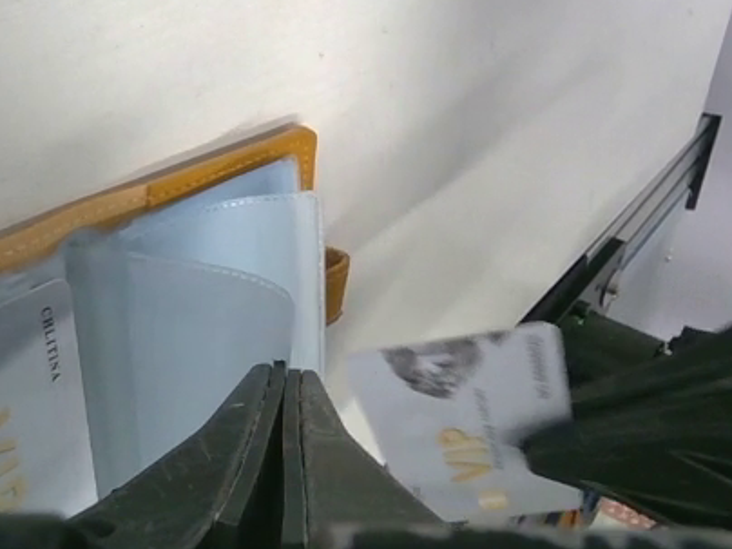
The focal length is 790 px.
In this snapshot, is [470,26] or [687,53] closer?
[470,26]

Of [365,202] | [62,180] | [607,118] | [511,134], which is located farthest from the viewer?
[607,118]

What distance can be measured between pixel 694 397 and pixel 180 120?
0.146 m

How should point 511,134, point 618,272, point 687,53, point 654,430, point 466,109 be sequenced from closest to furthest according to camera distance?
1. point 654,430
2. point 466,109
3. point 511,134
4. point 687,53
5. point 618,272

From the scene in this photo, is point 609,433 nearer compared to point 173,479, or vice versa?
point 173,479

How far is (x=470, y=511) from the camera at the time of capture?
0.225 metres

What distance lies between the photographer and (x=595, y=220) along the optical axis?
50.7 centimetres

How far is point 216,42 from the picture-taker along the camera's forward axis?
17.8cm

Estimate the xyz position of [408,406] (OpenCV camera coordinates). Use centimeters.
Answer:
(1.0, 3.4, 20.1)

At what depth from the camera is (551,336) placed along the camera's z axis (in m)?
0.198

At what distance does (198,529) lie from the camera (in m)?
0.070

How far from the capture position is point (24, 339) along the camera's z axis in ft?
0.509

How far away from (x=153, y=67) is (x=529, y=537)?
0.500 feet

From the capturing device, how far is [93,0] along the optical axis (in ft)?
0.483

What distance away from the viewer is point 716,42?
0.604 meters

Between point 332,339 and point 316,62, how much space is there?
0.104 m

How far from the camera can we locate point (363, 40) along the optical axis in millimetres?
227

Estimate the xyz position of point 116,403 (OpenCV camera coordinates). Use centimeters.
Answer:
(-5.8, 3.0, 17.9)

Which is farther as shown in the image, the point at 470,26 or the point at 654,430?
the point at 470,26

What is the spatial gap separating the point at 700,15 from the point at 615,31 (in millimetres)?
168

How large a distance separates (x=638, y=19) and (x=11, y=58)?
369 mm

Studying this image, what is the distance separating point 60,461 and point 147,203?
62 millimetres

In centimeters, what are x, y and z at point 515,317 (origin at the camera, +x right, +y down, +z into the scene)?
(8.3, 2.5, 45.0)
